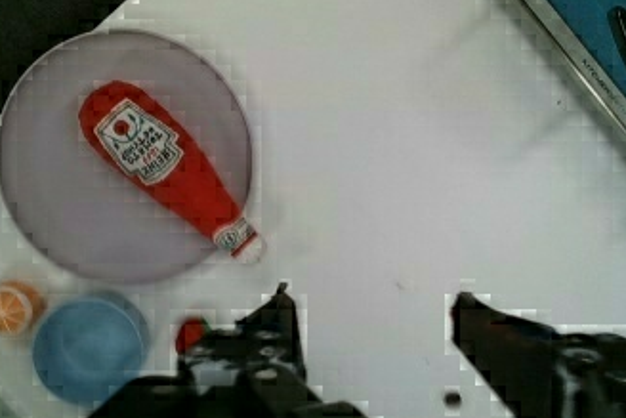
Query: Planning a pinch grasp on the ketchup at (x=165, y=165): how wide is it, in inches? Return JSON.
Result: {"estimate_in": 2.4}
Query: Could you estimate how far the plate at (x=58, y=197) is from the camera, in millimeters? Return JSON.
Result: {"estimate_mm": 569}
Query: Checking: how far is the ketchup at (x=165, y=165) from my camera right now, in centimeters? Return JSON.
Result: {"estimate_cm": 53.7}
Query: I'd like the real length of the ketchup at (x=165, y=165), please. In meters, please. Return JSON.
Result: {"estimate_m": 0.213}
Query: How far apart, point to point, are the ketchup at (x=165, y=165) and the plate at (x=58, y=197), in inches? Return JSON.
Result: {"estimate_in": 4.6}
